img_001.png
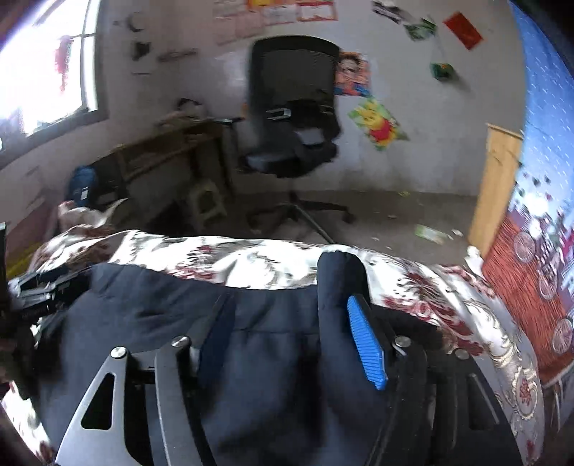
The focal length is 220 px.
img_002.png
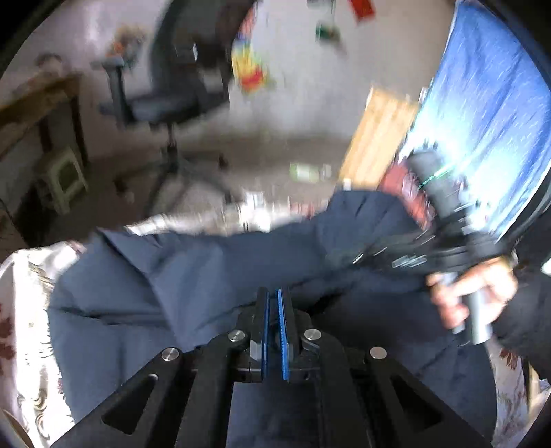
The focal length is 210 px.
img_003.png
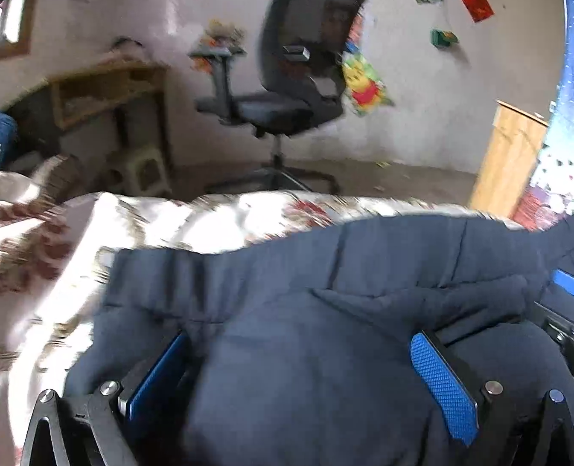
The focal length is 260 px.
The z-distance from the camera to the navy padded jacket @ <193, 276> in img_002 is 0.16 m.
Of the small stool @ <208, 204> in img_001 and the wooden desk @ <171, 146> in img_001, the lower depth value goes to the wooden desk.
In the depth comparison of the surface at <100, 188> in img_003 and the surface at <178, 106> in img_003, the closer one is the surface at <100, 188> in img_003.
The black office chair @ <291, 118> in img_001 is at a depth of 0.79 m.
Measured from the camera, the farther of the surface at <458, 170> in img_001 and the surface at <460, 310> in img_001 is the surface at <458, 170> in img_001.
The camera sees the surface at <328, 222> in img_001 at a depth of 1.35 m.
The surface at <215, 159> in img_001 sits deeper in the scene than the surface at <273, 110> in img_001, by 1.03 m.
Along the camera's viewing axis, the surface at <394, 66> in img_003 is 1.43 m out.
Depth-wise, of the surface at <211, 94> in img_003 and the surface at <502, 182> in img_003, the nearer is the surface at <502, 182> in img_003.
